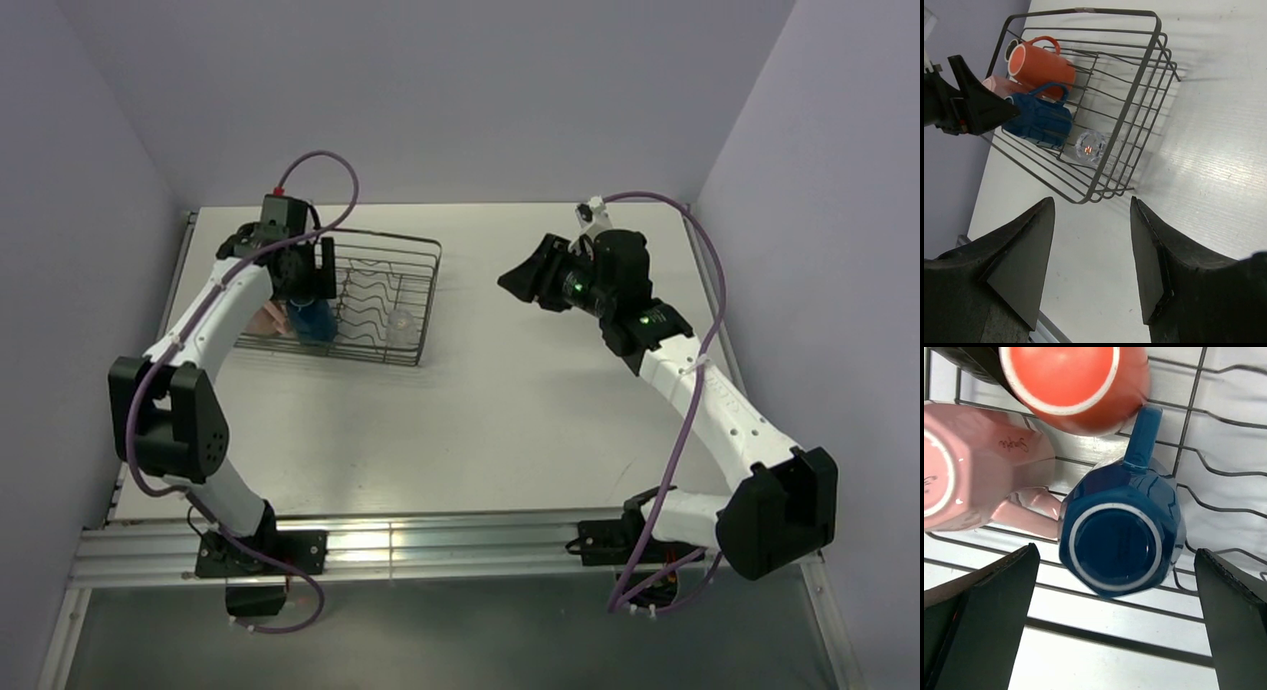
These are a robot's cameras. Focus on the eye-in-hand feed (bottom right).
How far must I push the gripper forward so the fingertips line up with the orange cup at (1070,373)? 6.1 cm
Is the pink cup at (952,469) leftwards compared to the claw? yep
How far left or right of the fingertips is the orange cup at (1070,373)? left: 2.2 cm
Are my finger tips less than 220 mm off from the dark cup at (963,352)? yep
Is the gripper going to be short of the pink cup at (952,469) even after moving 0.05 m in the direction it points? nope
